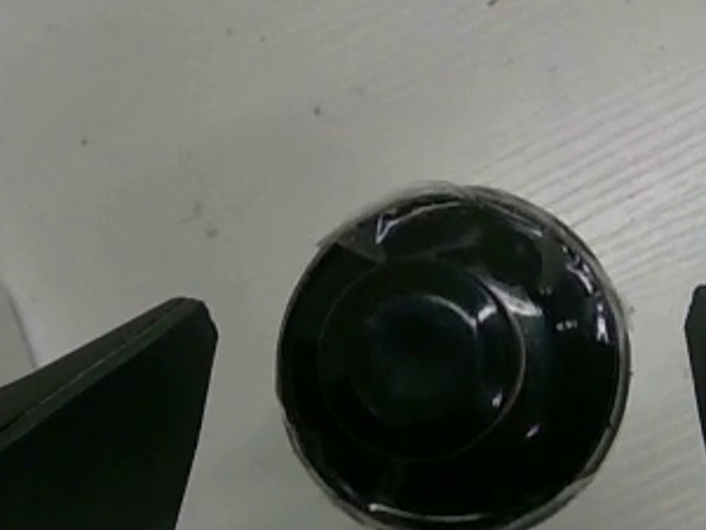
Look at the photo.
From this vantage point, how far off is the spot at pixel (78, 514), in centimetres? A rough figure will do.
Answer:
Maybe 11 cm.
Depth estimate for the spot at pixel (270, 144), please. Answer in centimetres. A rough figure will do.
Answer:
Close to 27 cm.
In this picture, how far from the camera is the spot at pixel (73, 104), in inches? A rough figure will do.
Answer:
Somewhere near 11 in.
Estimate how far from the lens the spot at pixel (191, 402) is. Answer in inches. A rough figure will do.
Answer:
6 in or so.
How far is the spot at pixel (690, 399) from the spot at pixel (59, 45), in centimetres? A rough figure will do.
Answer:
Roughly 21 cm in a straight line.
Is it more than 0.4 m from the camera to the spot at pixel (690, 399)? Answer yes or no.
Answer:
No.
